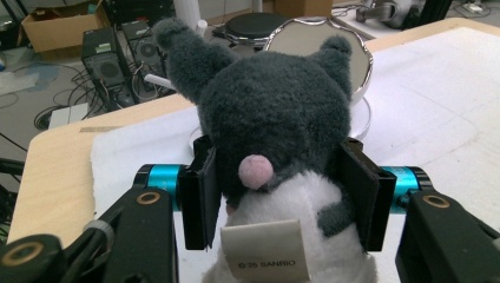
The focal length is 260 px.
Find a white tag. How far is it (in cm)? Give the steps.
Location: (263, 247)
Edge pixels: (225, 258), (303, 250)
Size in the image = √((303 − 225)² + (258 − 250)²) = 78 px
Real size ≈ 2.0 cm
Depth = focal length × real size / size in the image = 260 × 2.0 / 78 = 6.7 cm
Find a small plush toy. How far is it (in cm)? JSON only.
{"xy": [269, 97], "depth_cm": 7.9}
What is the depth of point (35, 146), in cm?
36.7
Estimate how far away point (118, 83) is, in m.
1.401
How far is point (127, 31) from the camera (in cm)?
154.0
